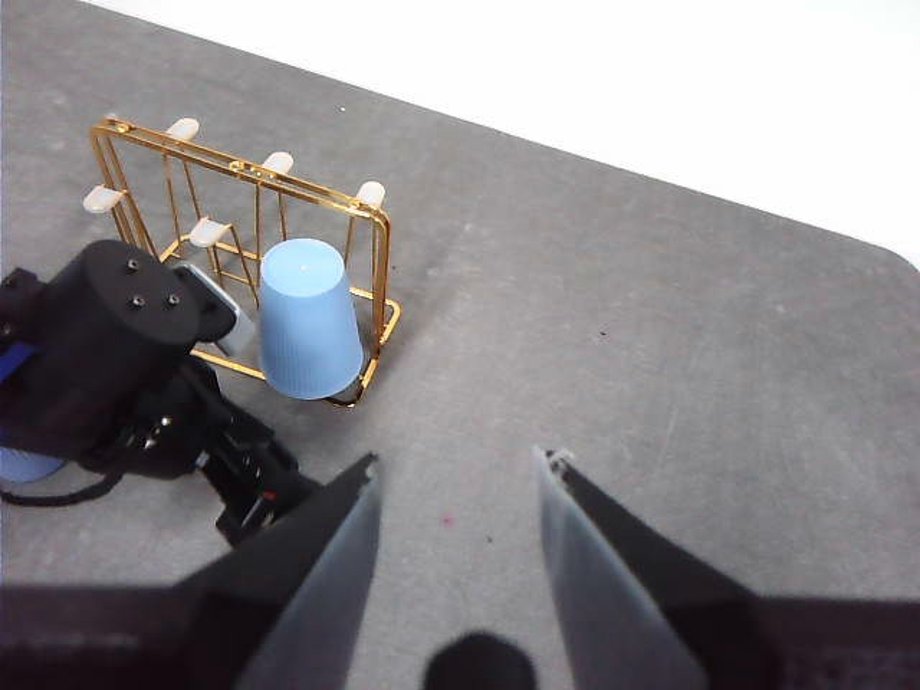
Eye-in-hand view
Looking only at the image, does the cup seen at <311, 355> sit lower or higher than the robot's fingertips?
Higher.
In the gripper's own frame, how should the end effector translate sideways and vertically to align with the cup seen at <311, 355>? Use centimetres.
Left 11.5 cm; down 10.6 cm.
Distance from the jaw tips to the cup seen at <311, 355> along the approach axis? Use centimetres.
31.8 cm.
